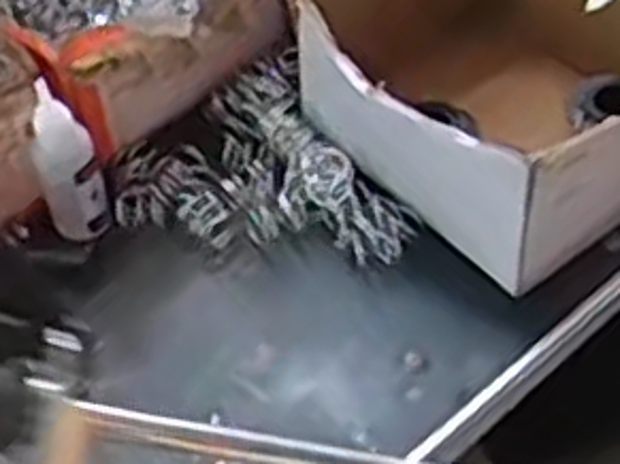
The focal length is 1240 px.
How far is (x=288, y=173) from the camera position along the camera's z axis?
53.3cm

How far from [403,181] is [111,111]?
132 millimetres

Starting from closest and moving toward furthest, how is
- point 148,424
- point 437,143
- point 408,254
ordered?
point 148,424 → point 437,143 → point 408,254

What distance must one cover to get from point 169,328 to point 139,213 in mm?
60

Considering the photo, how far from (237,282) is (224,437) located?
0.236 metres

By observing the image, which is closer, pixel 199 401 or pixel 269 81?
pixel 199 401

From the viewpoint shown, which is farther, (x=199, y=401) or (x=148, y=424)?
(x=199, y=401)

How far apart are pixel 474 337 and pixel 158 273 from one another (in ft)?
0.440

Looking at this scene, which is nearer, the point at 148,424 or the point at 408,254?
the point at 148,424

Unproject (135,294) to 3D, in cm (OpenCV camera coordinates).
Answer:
(-7.3, 2.6, 51.7)

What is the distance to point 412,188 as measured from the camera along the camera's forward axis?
0.513 metres

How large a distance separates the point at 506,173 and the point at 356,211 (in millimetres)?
85

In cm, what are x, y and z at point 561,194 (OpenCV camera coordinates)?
(9.5, -1.4, 47.2)

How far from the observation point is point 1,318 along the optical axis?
0.256m

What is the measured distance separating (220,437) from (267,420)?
194 mm

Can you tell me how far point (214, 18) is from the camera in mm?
548

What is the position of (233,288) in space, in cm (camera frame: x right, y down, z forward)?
(-3.2, 2.4, 52.2)

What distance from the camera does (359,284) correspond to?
0.519m

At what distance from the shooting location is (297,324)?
0.512 m

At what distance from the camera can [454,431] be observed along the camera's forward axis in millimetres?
471

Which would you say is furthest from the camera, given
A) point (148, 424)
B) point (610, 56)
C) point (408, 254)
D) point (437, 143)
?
point (610, 56)

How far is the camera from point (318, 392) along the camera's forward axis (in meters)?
0.488

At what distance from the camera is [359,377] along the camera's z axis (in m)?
0.489
